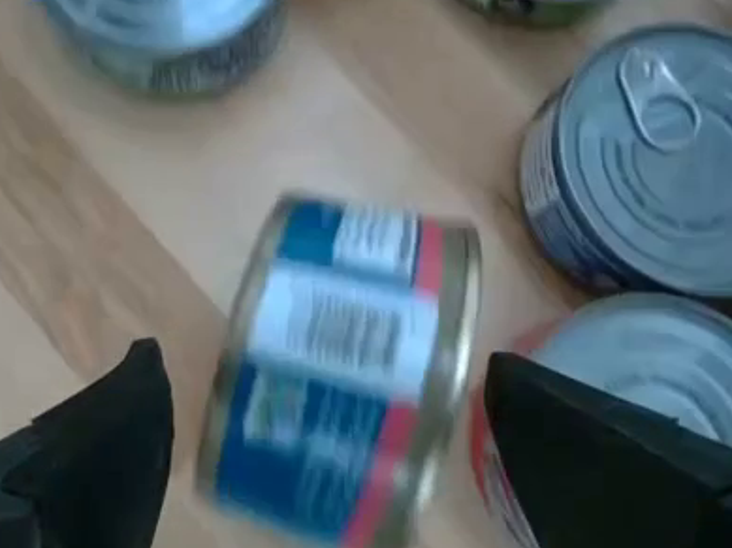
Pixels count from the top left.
In a horizontally flipped print of this photo, which half, right or left, should you tell a friend to check for the pull-tab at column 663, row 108?
Left

Taking the gripper as zero, is the pull-tab's sideways error toward the camera's left or right?
Right

